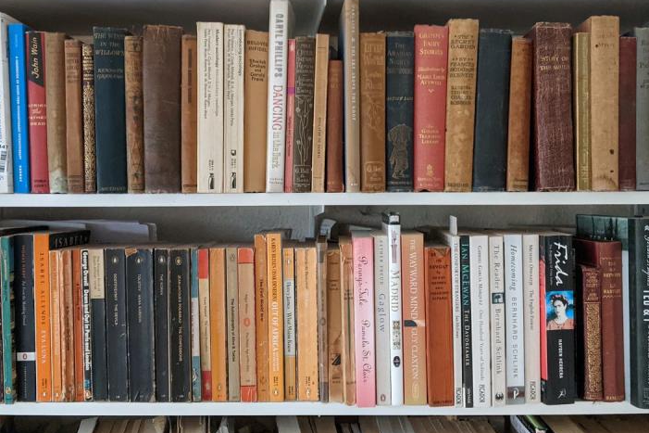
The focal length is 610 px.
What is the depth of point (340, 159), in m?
0.708
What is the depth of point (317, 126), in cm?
70.5
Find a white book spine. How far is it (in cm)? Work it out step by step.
Position in the image: (394, 309)
Opposite edges: (393, 216), (398, 403)
Apparent size = sqrt((398 - 393)**2 + (403 - 216)**2) = 187 px
True size ~ 22.0 cm
Depth = focal length * true size / apparent size = 610 * 22.0 / 187 = 71.8 cm
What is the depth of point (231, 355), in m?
0.728
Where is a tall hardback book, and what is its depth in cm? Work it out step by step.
Position in the image: (551, 108)
Opposite edges: (549, 23), (553, 190)
Apparent size = sqrt((553 - 549)**2 + (190 - 23)**2) = 167 px
True size ~ 19.1 cm
Depth = focal length * true size / apparent size = 610 * 19.1 / 167 = 69.8 cm
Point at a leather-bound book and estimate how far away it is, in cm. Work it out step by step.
Position in the image: (461, 104)
Opposite edges: (457, 189), (463, 20)
Apparent size = sqrt((463 - 457)**2 + (189 - 20)**2) = 169 px
True size ~ 19.6 cm
Depth = focal length * true size / apparent size = 610 * 19.6 / 169 = 70.7 cm
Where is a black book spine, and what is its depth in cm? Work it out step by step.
Position in the image: (557, 318)
Opposite edges: (557, 235), (559, 403)
Apparent size = sqrt((559 - 557)**2 + (403 - 235)**2) = 168 px
True size ~ 19.9 cm
Depth = focal length * true size / apparent size = 610 * 19.9 / 168 = 72.3 cm
